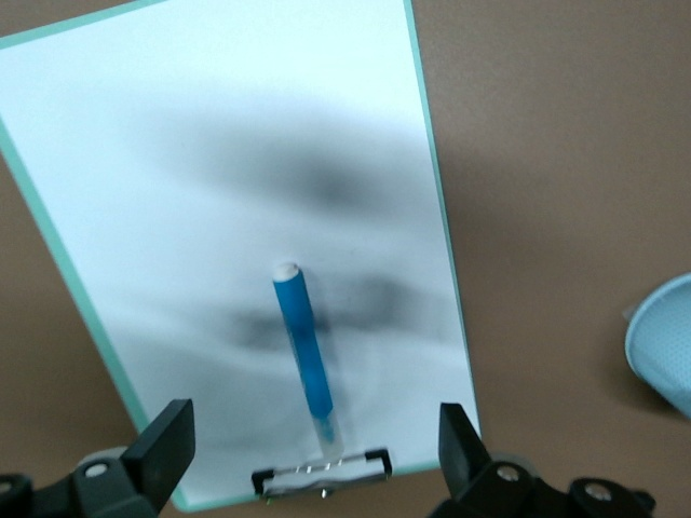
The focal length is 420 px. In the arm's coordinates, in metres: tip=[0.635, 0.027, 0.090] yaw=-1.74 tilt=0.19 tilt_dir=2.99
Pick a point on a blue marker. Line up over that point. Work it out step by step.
Blue marker: pixel (288, 280)
Spot straight below the gripper: (327, 316)
Error right in the picture ≈ -0.021 m
Error up in the picture ≈ 0.028 m
Picture right, in the arm's axes = (cos(yaw), sin(yaw)) = (cos(-1.74), sin(-1.74)) = (-0.168, -0.986)
Picture up, in the arm's axes = (-sin(yaw), cos(yaw)) = (0.986, -0.168)
Move = error right × picture right + error up × picture up = -0.021 × (-0.168, -0.986) + 0.028 × (0.986, -0.168) = (0.031, 0.016) m
Goal = tip + move = (0.635, 0.027) + (0.031, 0.016) = (0.666, 0.043) m
Distance to move = √(0.031² + 0.016²) = 0.035 m
Lined up already (within 0.02 m)? 0.035 ≥ 0.02, so no
